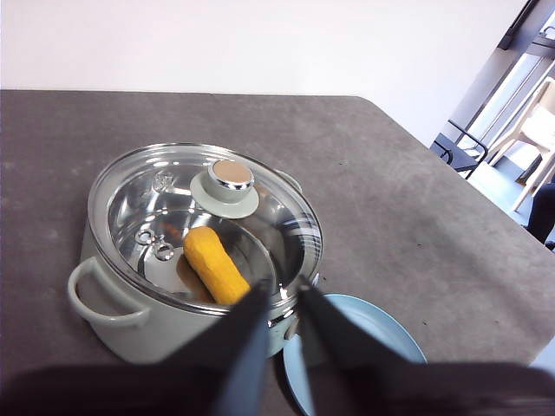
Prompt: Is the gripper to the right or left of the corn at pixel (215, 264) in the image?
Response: right

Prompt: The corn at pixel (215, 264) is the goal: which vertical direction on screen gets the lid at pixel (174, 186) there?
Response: down

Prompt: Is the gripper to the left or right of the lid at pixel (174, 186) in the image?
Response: right

